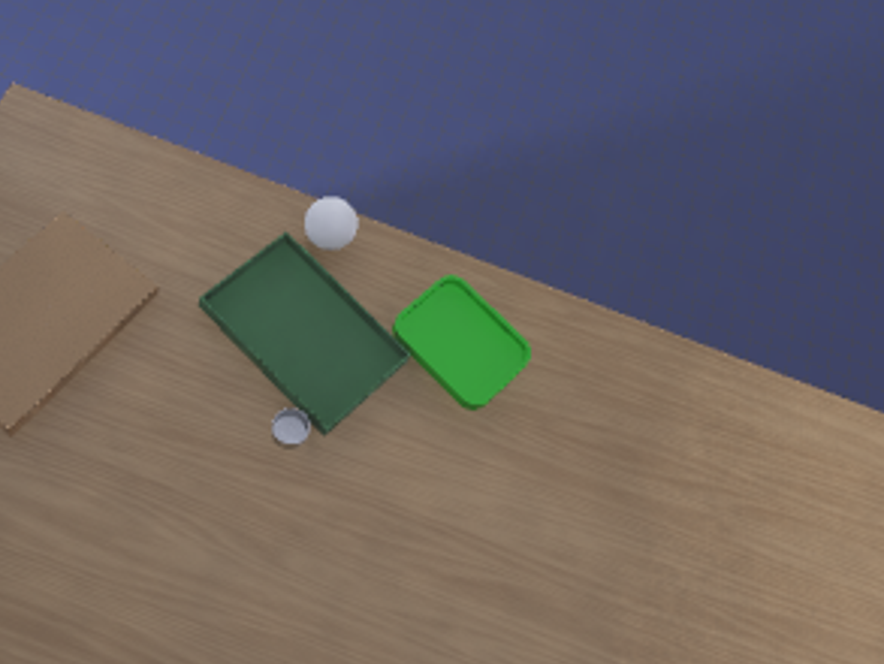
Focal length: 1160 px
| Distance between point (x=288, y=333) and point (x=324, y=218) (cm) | 13 |
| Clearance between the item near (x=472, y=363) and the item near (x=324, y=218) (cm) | 9 |
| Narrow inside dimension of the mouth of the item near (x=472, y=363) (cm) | 9 |
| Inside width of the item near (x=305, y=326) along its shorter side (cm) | 12 |
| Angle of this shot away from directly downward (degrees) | 28 |
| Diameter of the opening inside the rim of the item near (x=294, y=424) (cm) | 3 |
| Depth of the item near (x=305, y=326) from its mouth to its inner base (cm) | 2 |
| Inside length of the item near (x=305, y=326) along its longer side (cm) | 18 |
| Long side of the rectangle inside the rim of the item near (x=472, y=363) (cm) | 12 |
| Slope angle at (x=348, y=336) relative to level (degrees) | 1 |
